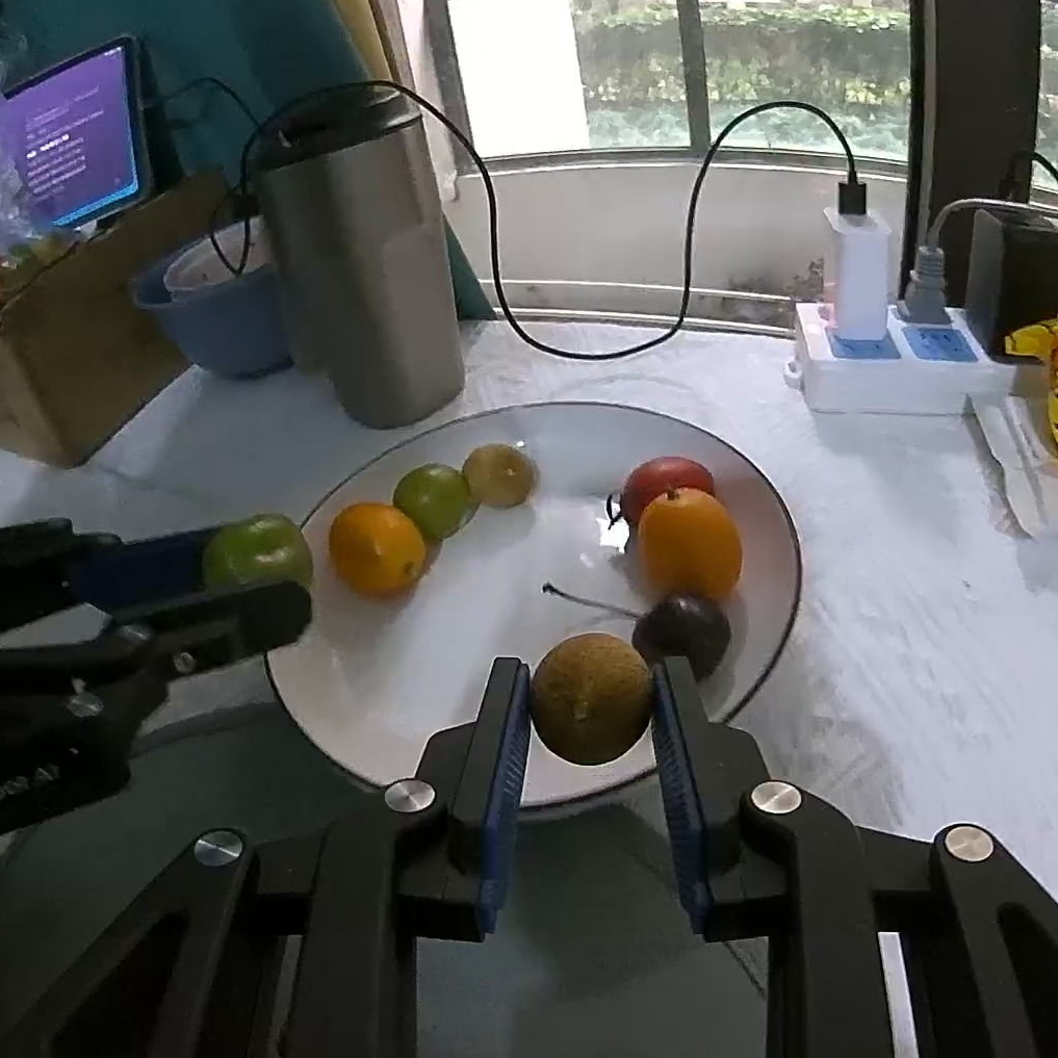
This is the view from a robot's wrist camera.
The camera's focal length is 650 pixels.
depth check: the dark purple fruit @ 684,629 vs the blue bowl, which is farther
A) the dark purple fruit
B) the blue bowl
B
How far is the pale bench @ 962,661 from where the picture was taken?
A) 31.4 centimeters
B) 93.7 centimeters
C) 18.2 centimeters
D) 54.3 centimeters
C
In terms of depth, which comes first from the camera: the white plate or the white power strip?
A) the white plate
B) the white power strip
A
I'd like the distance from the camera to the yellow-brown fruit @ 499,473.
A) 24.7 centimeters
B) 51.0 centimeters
A
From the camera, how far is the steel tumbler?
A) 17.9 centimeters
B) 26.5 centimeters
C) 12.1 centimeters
B
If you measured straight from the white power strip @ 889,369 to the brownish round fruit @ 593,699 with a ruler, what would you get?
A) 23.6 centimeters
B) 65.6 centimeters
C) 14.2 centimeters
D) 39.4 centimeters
A
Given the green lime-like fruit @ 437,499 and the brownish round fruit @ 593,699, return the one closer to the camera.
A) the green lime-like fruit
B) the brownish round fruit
B
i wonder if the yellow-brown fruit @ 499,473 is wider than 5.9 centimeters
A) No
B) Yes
A
